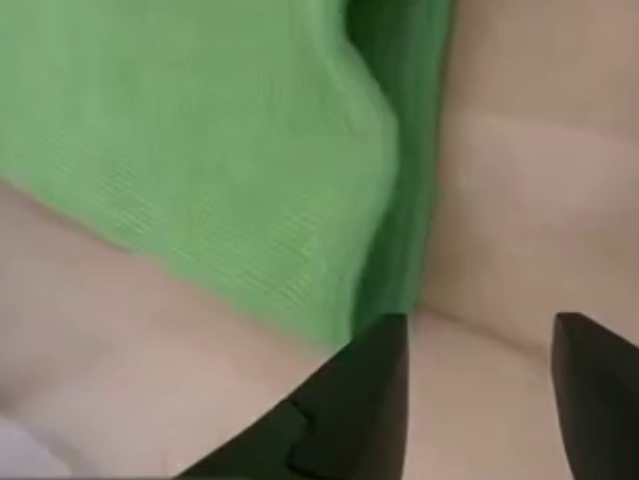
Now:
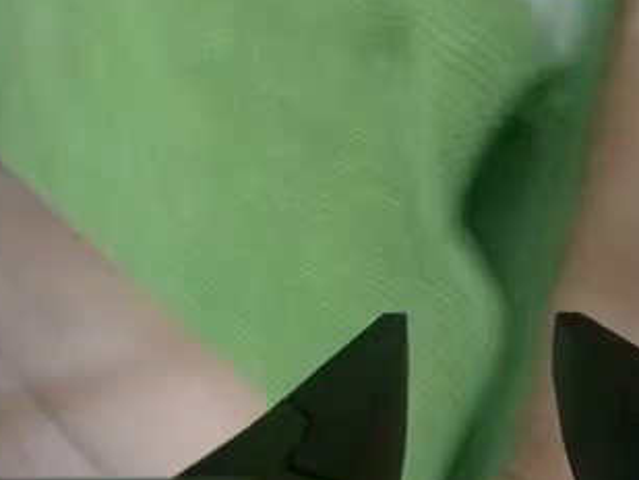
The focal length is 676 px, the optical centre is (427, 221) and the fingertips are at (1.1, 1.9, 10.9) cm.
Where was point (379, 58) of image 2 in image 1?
out of view
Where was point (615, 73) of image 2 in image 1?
out of view
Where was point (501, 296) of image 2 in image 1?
[392, 114]
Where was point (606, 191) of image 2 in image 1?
[479, 14]
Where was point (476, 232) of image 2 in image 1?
[361, 50]
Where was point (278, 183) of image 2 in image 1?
[186, 75]
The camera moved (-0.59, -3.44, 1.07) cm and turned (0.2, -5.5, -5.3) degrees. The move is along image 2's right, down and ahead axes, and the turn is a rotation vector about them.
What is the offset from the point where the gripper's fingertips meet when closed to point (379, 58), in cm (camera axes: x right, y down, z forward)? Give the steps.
In image 1: out of view, so can't triangulate
Estimated depth ≈ 14.8 cm
Right of the camera = (x - centre x) · depth / focal length = (379 - 427) · 14.8 / 676 = -1.1 cm
Down from the camera = (y - centre y) · depth / focal length = (58 - 221) · 14.8 / 676 = -3.6 cm
Offset = (right, down, depth) - fingertips = (-1.1, -3.6, 14.8) - (1.1, 1.9, 10.9) = (-2.2, -5.5, 3.9) cm
Would closing now pinch that exact spot? no
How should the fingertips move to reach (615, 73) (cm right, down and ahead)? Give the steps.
In image 1: out of view, so can't triangulate
Estimated depth ≈ 12.0 cm
Right of the camera = (x - centre x) · depth / focal length = (615 - 427) · 12.0 / 676 = 3.3 cm
Down from the camera = (y - centre y) · depth / focal length = (73 - 221) · 12.0 / 676 = -2.6 cm
Offset = (right, down, depth) - fingertips = (3.3, -2.6, 12.0) - (1.1, 1.9, 10.9) = (2.2, -4.5, 1.1) cm
Would closing now pinch that exact spot? no
